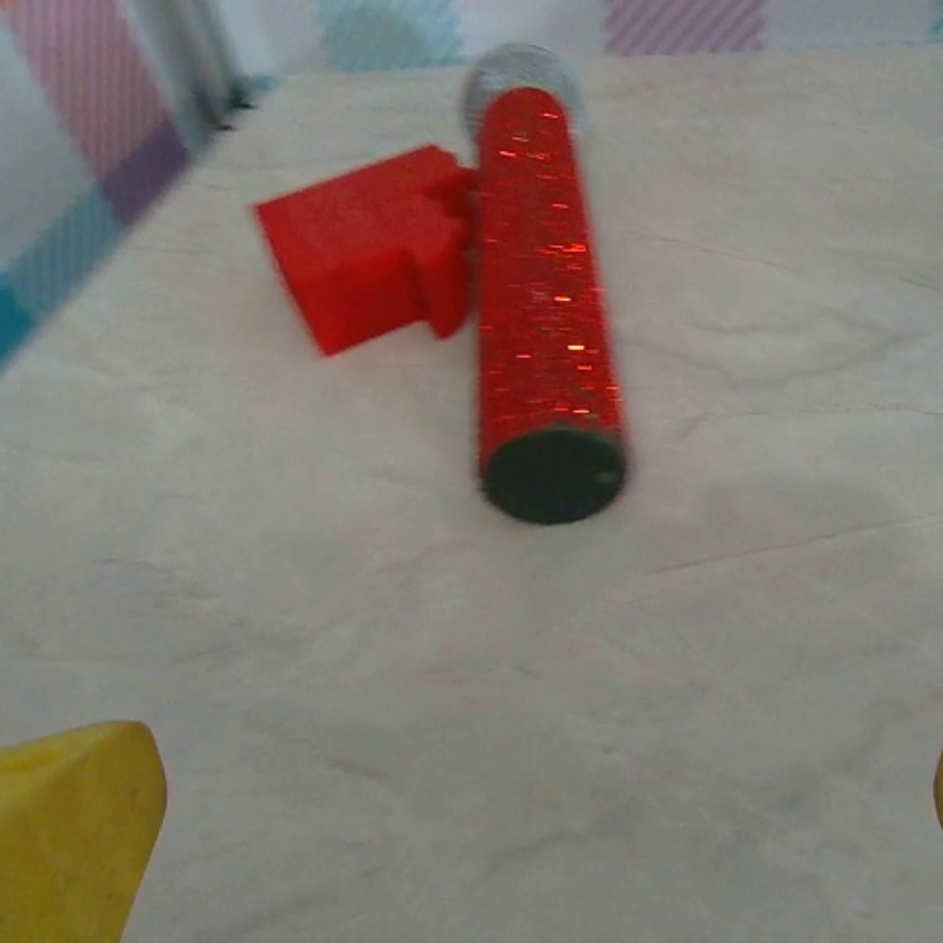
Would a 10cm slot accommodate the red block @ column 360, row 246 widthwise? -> Yes.
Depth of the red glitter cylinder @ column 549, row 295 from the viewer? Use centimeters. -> I'd estimate 22.1cm.
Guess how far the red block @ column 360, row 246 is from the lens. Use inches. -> It's roughly 10.1in from the lens.
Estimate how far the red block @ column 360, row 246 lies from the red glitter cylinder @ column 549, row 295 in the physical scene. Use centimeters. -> They're about 7.7cm apart.
